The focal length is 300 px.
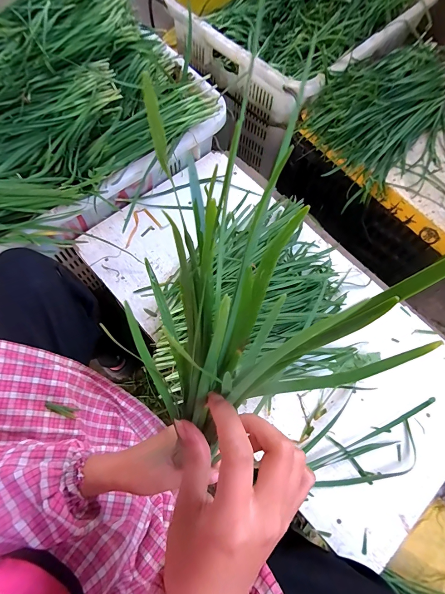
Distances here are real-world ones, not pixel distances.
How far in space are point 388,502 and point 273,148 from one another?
0.845 metres

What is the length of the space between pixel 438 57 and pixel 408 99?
0.141m

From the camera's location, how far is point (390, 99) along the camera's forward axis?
68.7 centimetres

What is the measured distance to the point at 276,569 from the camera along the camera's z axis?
0.358 m

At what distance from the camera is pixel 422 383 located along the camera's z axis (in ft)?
1.667

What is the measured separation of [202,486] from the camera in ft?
0.529

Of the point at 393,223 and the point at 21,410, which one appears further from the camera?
the point at 393,223

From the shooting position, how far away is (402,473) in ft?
1.462

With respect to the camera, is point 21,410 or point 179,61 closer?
point 21,410

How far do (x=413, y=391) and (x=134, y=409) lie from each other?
0.457 m

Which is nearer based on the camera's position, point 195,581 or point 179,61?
point 195,581

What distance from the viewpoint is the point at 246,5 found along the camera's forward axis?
864 mm

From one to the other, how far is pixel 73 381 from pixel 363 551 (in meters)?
0.464

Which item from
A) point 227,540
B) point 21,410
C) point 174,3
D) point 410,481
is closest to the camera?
point 227,540

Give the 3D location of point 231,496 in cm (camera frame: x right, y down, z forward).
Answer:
(0.4, 9.2, 13.5)

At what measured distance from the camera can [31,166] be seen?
0.540m

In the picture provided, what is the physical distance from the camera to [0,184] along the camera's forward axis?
1.596 ft

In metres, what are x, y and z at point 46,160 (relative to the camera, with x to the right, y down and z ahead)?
(-0.314, -0.237, 0.549)

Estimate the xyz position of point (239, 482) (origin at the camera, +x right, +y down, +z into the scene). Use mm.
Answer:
(7, 87, 136)

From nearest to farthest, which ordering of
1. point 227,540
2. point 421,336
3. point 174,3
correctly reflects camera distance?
point 227,540, point 421,336, point 174,3

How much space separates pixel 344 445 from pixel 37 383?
1.455 feet

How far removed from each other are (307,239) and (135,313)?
356 mm

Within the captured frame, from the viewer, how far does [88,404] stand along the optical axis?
42.2 centimetres
